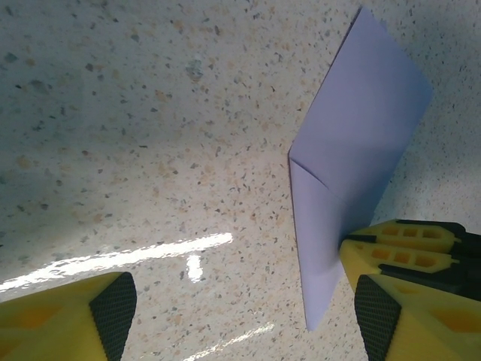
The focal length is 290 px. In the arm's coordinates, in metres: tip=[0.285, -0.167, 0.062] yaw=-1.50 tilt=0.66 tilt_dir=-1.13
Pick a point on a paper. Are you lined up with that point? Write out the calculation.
Paper: at (370, 104)
Spot straight below the gripper: (177, 230)
Gap right in the image: about 0.137 m
Gap up in the image: about 0.057 m
Image right, in the arm's axes = (cos(yaw), sin(yaw)) = (cos(-1.50), sin(-1.50)) = (0.071, -0.997)
Image up, in the arm's axes = (-sin(yaw), cos(yaw)) = (0.997, 0.071)
Move = gap right * image right + gap up * image up = 0.137 * (0.071, -0.997) + 0.057 * (0.997, 0.071) = (0.067, -0.133) m
Target = tip + move = (0.285, -0.167) + (0.067, -0.133) = (0.352, -0.300) m
Distance to move = sqrt(0.067^2 + (-0.133)^2) = 0.149 m
Lined up (within 0.02 m)? 0.149 >= 0.02, so no
